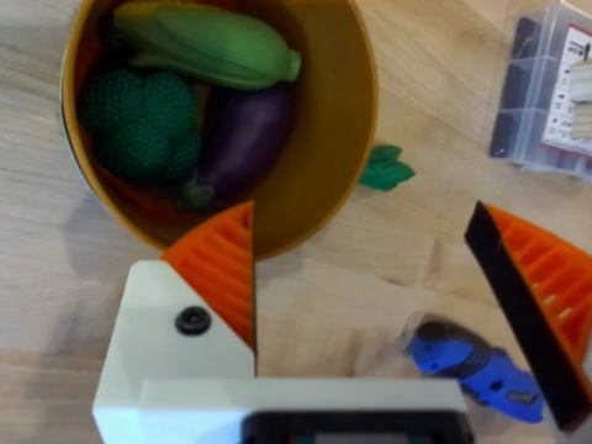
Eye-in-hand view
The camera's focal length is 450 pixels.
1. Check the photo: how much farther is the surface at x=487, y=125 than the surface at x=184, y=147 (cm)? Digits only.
19.8
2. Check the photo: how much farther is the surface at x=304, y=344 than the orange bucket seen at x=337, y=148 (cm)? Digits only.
11.2
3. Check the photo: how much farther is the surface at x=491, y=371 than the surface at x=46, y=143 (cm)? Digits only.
19.2
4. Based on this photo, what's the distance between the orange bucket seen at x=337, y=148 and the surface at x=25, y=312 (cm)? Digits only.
19.2
